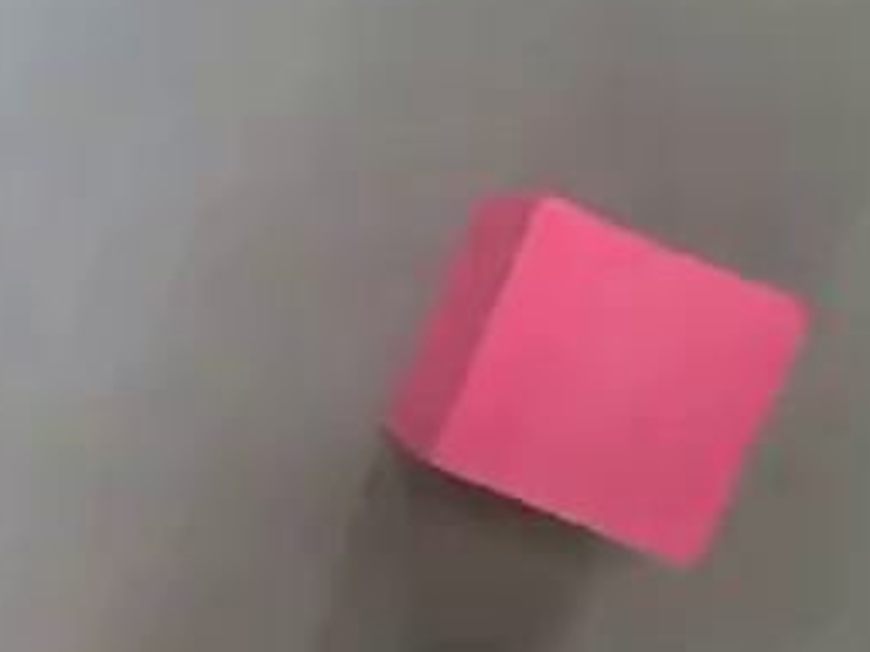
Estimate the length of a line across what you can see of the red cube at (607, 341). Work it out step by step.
Real span ≈ 5.8 cm
Opposite edges: (536, 510), (651, 240)
Span in the image = √((651 - 536)² + (510 - 240)²) = 293 px
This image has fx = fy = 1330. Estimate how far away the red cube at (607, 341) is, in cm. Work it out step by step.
Distance = focal length · real span / span in the image = 1330 · 5.8 / 293 = 26.3 cm
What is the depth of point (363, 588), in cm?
32.9
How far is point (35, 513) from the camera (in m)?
0.32
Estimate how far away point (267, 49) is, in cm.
30.5
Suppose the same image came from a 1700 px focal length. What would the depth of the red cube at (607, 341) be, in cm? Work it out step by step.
Distance = focal length · real span / span in the image = 1700 · 5.8 / 293 = 33.7 cm
